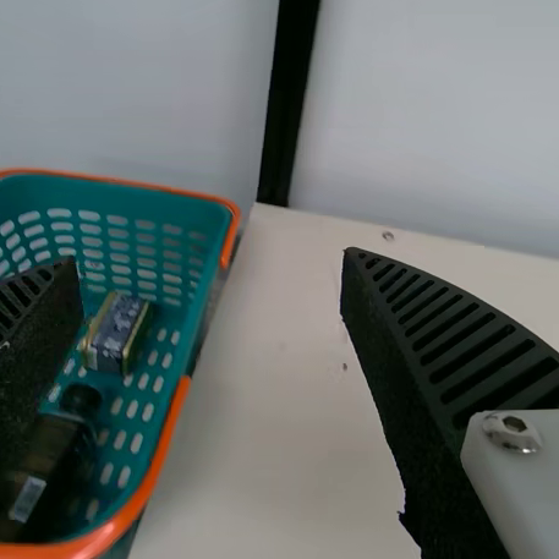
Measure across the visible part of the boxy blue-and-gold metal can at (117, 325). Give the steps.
Real size ≈ 9.9 cm
Edge pixels: (99, 371), (130, 294)
Size in the image = √((130 - 99)² + (371 - 294)²) = 83 px
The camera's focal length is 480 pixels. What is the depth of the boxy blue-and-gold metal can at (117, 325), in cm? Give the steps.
Depth = focal length · real size / size in the image = 480 · 9.9 / 83 = 57.3 cm
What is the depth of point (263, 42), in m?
0.543
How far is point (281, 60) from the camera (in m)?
0.504
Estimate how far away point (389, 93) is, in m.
0.546
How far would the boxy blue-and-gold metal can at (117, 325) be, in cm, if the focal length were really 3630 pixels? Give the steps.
Depth = focal length · real size / size in the image = 3630 · 9.9 / 83 = 433.0 cm
